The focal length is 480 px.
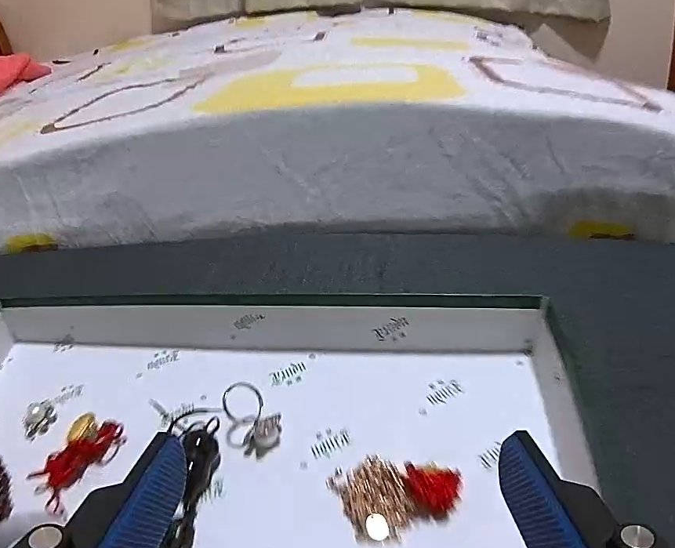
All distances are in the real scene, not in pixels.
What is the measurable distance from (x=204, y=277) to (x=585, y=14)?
1.767 meters

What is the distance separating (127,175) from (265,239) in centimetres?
15.7

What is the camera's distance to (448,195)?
39.6cm

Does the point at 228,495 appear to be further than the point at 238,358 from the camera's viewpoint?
No

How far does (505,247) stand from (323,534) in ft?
0.889

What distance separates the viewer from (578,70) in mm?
608

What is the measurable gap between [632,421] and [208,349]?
229mm

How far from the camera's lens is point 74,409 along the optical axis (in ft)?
0.736

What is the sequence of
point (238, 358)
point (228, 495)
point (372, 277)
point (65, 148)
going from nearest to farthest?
point (228, 495) → point (238, 358) → point (372, 277) → point (65, 148)

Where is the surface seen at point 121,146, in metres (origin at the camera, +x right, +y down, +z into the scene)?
(-0.204, -0.125, 0.417)

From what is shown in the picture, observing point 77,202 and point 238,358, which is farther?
point 77,202

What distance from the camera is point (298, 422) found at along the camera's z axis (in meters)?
0.213

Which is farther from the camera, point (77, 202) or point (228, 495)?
point (77, 202)

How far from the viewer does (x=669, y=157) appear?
0.359m

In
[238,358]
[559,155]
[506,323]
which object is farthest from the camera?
[559,155]

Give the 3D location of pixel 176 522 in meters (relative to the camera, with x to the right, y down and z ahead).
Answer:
(-0.067, 0.100, 0.170)

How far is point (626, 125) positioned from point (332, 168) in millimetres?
265

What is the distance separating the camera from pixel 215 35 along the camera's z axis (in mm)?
1223

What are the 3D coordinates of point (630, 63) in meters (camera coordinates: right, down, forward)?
(1.165, -0.873, 1.552)

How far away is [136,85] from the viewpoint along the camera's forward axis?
0.695 meters

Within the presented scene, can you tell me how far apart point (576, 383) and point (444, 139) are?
0.840ft

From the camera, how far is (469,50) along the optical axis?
27.79 inches

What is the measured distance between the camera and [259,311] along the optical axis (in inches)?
9.52
